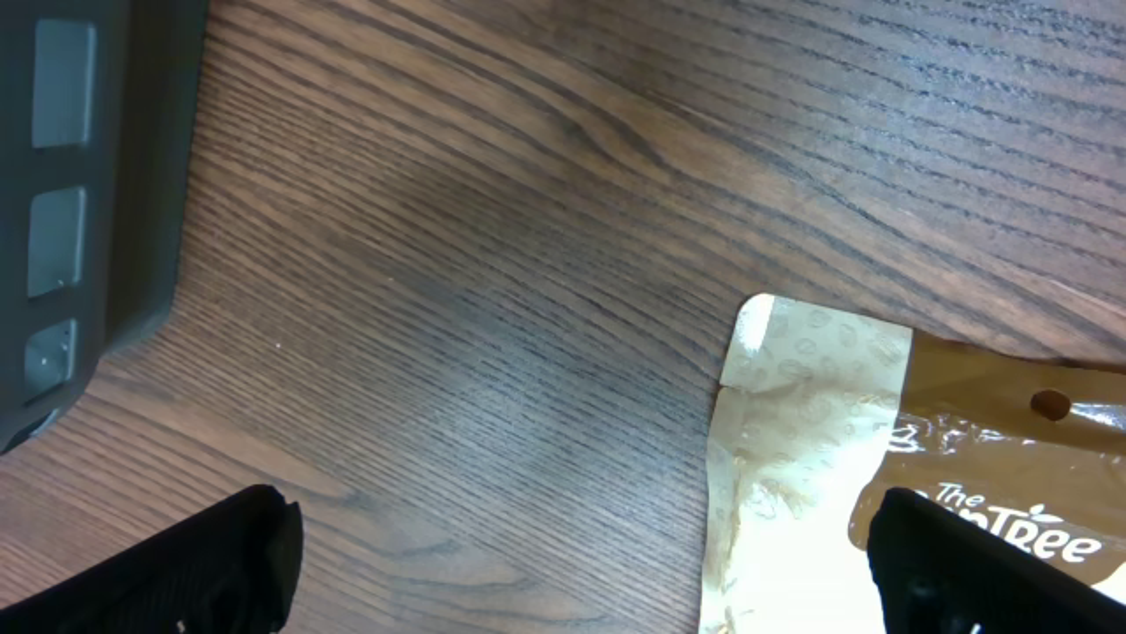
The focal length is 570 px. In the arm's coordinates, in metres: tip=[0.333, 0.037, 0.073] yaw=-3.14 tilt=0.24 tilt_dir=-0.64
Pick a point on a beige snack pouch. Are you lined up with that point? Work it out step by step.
Beige snack pouch: pixel (866, 407)
Where the gripper would land: (615, 348)
Gap right in the image ≈ 0.071 m
Gap up in the image ≈ -0.010 m
Image right, in the arm's axes = (cos(yaw), sin(yaw)) = (cos(-3.14), sin(-3.14)) = (-1.000, -0.002)
Image up, in the arm's axes = (-sin(yaw), cos(yaw)) = (0.002, -1.000)
Move = gap right × image right + gap up × image up = 0.071 × (-1.000, -0.002) + (-0.010) × (0.002, -1.000) = (-0.071, 0.010) m
Goal = tip + move = (0.333, 0.037) + (-0.071, 0.010) = (0.262, 0.047) m
Distance to move = √((-0.071)² + 0.010²) = 0.072 m
Lined up (within 0.02 m)? 0.072 ≥ 0.02, so no
